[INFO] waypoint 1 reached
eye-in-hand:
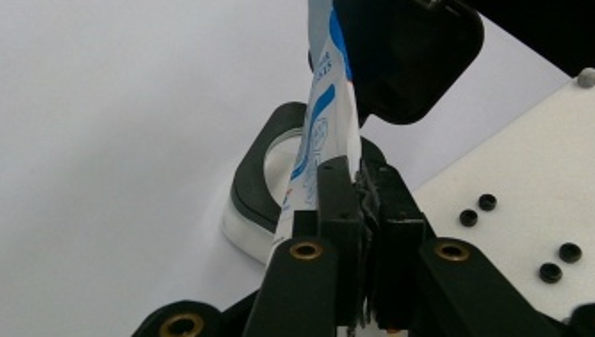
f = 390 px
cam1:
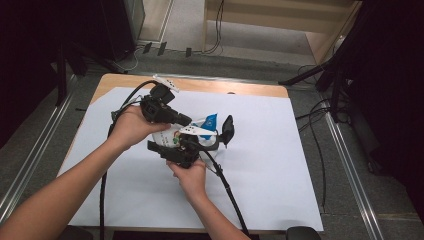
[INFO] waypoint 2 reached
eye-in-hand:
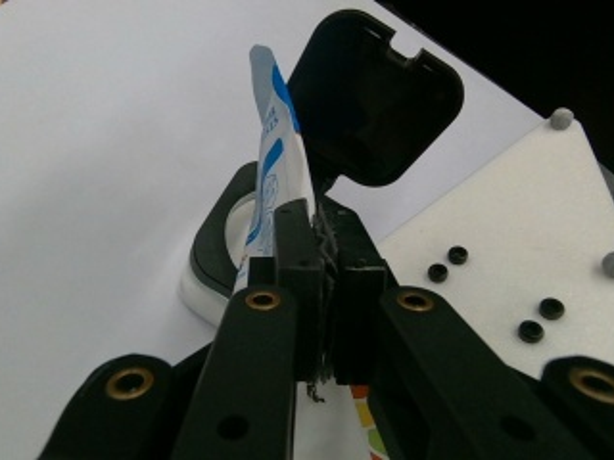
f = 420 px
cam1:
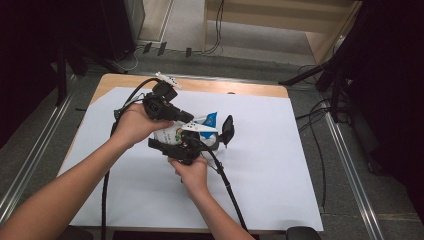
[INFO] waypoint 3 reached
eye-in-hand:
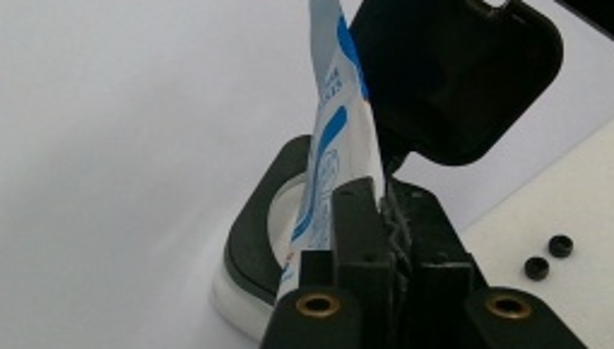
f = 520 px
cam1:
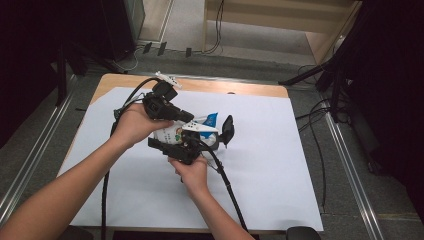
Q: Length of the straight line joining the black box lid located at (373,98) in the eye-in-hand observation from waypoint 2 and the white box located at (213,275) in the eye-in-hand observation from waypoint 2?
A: 10.8 cm
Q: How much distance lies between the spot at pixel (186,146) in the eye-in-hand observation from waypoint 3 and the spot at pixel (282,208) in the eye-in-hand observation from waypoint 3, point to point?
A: 11.4 cm
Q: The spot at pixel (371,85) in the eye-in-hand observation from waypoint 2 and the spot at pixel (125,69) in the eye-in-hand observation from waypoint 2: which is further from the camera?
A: The spot at pixel (125,69) in the eye-in-hand observation from waypoint 2
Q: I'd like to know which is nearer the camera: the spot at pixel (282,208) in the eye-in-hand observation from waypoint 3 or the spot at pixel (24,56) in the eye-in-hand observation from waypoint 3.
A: The spot at pixel (282,208) in the eye-in-hand observation from waypoint 3
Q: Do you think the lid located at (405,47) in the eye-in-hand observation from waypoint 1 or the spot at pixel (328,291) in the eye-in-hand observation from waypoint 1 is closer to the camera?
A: The spot at pixel (328,291) in the eye-in-hand observation from waypoint 1
